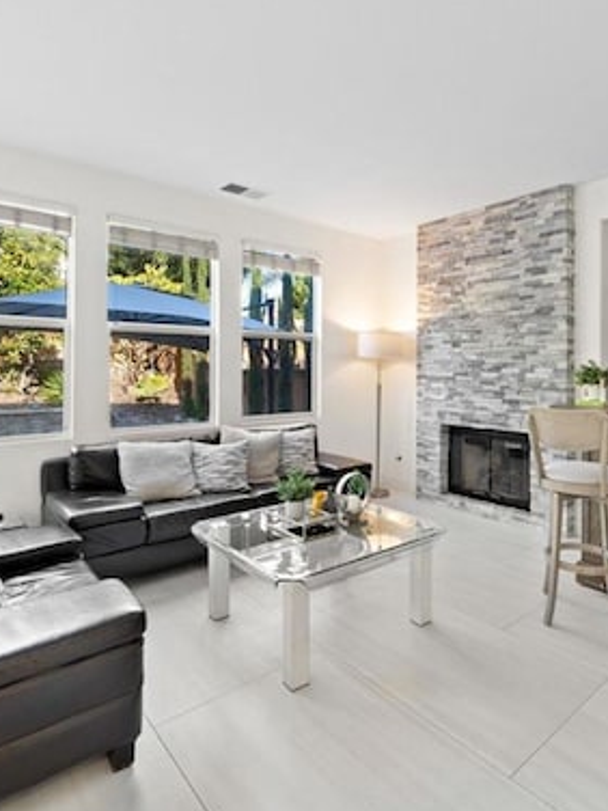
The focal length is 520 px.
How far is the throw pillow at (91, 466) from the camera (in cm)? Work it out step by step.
Edge pixels: (67, 468), (119, 468)
Physical size ≈ 34.6 cm
Size in pixels = 119 − 67 = 52 px
Depth = focal length × physical size ÷ size in pixels = 520 × 34.6 ÷ 52 = 346.0 cm
